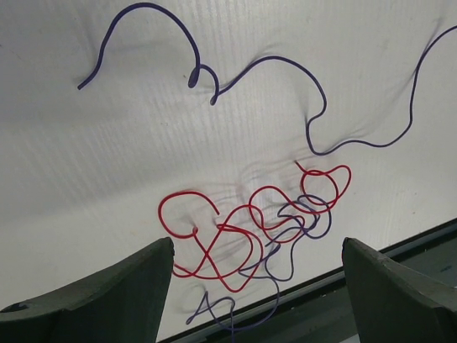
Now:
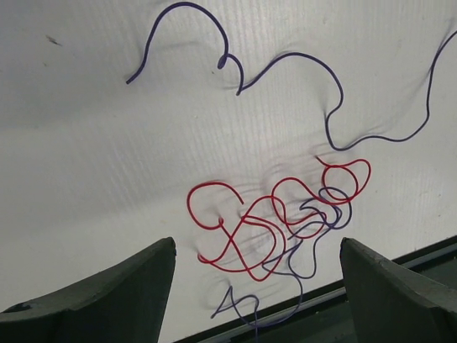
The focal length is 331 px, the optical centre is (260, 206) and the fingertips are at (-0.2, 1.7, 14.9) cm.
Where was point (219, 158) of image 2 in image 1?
[192, 166]
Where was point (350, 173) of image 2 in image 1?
[330, 179]
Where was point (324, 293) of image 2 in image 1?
[298, 289]
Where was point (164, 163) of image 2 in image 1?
[131, 174]
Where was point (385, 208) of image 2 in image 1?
[362, 210]
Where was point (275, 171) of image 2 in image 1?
[252, 178]
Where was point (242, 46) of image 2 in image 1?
[217, 47]
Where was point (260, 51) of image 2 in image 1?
[237, 53]
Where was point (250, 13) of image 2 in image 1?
[226, 11]
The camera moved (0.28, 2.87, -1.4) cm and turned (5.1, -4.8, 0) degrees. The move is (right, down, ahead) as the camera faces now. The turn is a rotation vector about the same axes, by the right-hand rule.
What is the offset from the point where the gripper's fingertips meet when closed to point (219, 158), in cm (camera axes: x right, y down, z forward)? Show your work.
In image 1: (192, 166)
Lens distortion: small
With the camera's turn undone = (192, 166) rotated by (-5.1, 4.8, 0) degrees = (221, 196)
Disparity in y = 196 - 158 = 38 px
Pixels from centre = 196 - 206 = -10 px
Depth = (focal length * move down - pixels from centre * move ahead) / disparity = (331 * 2.87 - (-10) * (-1.4)) / 38 = (949.97 - 14) / 38 = 935.97 / 38 = 24.6 cm
Right of the camera = (x - centre x) * depth / focal length = (219 - 260) * 24.6 / 331 = -3.0 cm
Down from the camera = (y - centre y) * depth / focal length = (158 - 206) * 24.6 / 331 = -3.6 cm
Offset = (right, down, depth) - fingertips = (-3.0, -3.6, 24.6) - (-0.2, 1.7, 14.9) = (-2.8, -5.3, 9.7) cm
If I closed now, would that point be between the fingertips? no
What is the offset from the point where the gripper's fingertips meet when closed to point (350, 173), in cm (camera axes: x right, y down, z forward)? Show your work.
In image 1: (330, 179)
Lens distortion: small
With the camera's turn undone = (330, 179) rotated by (-5.1, 4.8, 0) degrees = (359, 208)
Disparity in y = 208 - 173 = 35 px
Pixels from centre = 208 - 206 = 2 px
Depth = (focal length * move down - pixels from centre * move ahead) / disparity = (331 * 2.87 - 2 * (-1.4)) / 35 = (949.97 - (-2.8)) / 35 = 952.77 / 35 = 27.2 cm
Right of the camera = (x - centre x) * depth / focal length = (350 - 260) * 27.2 / 331 = 7.4 cm
Down from the camera = (y - centre y) * depth / focal length = (173 - 206) * 27.2 / 331 = -2.7 cm
Offset = (right, down, depth) - fingertips = (7.4, -2.7, 27.2) - (-0.2, 1.7, 14.9) = (7.6, -4.4, 12.3) cm
If I closed now, would that point be between the fingertips? no
